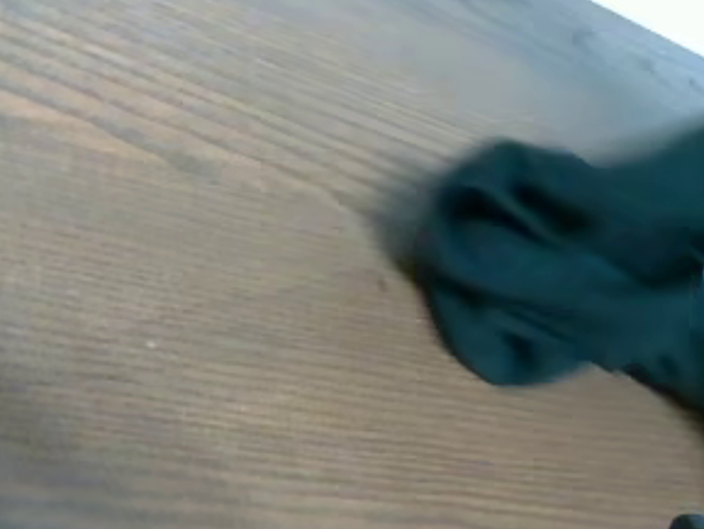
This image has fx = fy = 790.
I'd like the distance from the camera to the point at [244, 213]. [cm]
I'd say 32 cm.

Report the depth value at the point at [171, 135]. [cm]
The point at [171, 135] sits about 32 cm away.

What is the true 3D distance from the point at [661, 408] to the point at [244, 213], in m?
0.23 m

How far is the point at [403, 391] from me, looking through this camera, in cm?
Depth: 31 cm.

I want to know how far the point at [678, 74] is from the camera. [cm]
Roughly 76 cm.

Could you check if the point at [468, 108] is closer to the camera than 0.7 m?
Yep.

